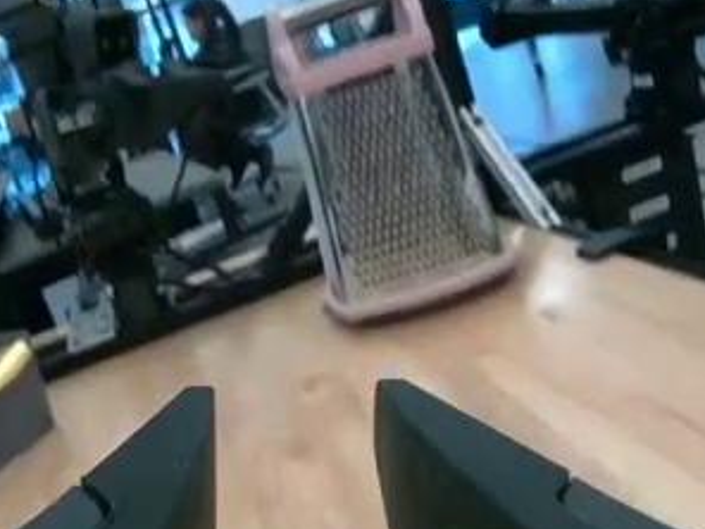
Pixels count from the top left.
1. Tell me the distance from the viewpoint to the spot at pixel x=96, y=191. Tell me briefly.
It's 71.0 centimetres away.
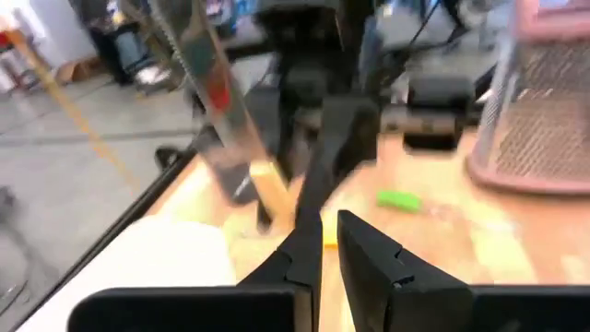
2. Tell me the distance from the viewpoint to the spot at pixel x=322, y=192. Tell me briefly.
It's 16.9 centimetres away.
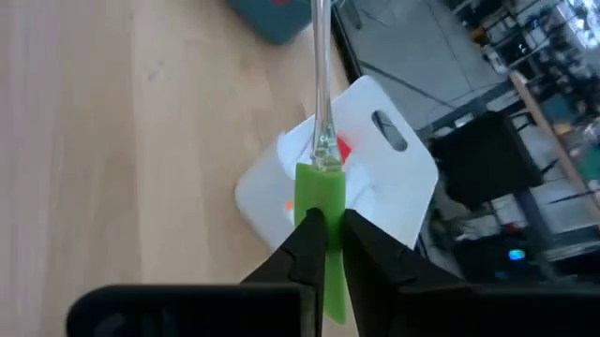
3. Tell me the distance from the viewpoint to the spot at pixel x=368, y=65. Tell me briefly.
It's 262.7 centimetres away.
